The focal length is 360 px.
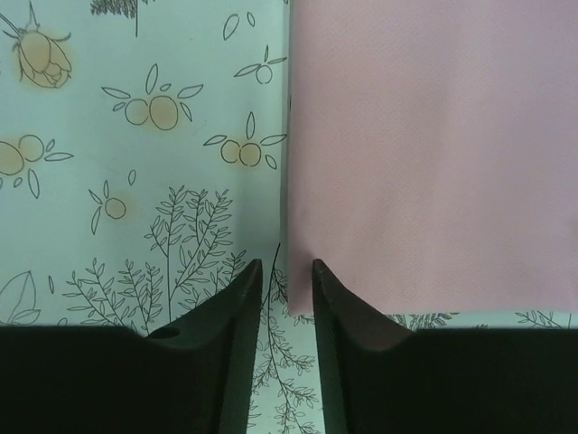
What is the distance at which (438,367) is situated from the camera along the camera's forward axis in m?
0.032

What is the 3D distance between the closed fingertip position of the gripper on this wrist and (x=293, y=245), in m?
0.012

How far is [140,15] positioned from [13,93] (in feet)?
0.177

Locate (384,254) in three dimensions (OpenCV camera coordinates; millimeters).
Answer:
(44, 16, 165)

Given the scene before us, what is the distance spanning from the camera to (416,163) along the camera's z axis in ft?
0.510

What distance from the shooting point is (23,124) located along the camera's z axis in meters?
0.130

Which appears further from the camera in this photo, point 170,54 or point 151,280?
point 151,280

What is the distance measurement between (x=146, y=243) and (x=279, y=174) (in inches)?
2.47

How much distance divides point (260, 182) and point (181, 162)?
0.108ft

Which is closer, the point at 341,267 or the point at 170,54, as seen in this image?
the point at 170,54

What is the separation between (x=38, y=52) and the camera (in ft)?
0.411

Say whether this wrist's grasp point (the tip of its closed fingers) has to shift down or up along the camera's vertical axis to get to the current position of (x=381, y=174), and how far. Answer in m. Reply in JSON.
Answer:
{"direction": "up", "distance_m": 0.039}

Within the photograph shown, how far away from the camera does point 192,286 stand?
0.510ft

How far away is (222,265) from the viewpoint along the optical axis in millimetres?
155

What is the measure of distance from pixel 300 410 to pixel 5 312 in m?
0.141

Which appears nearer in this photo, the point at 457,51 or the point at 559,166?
the point at 457,51

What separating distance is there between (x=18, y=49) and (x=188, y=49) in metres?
0.059

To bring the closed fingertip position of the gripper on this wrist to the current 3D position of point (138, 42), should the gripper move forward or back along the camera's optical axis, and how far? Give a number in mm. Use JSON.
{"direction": "back", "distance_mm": 20}

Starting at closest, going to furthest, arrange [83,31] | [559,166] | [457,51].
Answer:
[83,31] → [457,51] → [559,166]

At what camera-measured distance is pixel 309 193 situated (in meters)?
0.153

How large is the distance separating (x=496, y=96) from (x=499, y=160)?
0.029 m

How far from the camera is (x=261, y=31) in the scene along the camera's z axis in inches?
5.30

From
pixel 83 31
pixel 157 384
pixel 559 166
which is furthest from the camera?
pixel 559 166

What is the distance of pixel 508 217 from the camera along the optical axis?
0.562 feet

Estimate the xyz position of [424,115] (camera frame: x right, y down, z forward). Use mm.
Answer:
(57, -45, 151)

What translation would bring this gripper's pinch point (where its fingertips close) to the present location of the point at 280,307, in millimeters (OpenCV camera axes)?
(-3, 21, 15)

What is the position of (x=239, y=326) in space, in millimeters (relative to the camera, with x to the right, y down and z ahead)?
(-12, 25, 84)
